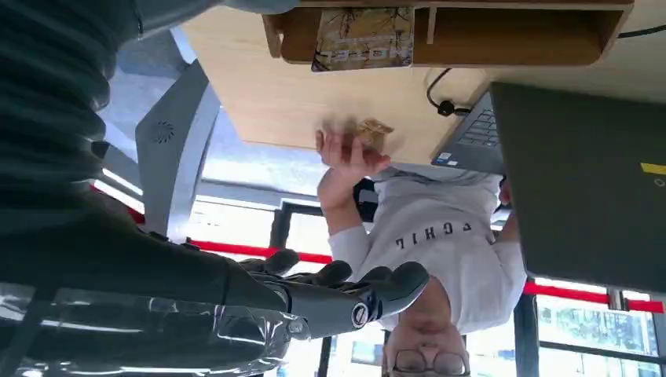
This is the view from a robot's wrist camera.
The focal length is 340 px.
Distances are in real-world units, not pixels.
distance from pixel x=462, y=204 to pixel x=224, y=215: 309.0 centimetres
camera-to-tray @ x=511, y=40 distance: 20.5 centimetres
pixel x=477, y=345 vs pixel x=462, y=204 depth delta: 225.3 centimetres
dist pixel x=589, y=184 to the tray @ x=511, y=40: 21.1 centimetres
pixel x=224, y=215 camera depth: 360.8 centimetres
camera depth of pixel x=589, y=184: 33.2 centimetres
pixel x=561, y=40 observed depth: 20.0 centimetres
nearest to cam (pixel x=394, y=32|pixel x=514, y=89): pixel x=394, y=32
